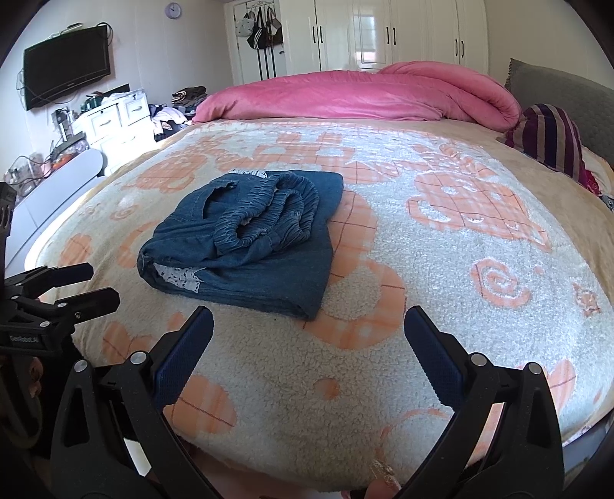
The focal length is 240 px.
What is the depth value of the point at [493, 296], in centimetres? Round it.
16 cm
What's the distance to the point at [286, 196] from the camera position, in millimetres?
240 mm
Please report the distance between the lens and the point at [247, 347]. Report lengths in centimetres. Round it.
16 cm
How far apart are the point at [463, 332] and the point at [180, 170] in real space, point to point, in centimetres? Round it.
57 cm
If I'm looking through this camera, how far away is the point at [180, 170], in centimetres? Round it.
46 cm
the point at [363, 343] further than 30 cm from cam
No
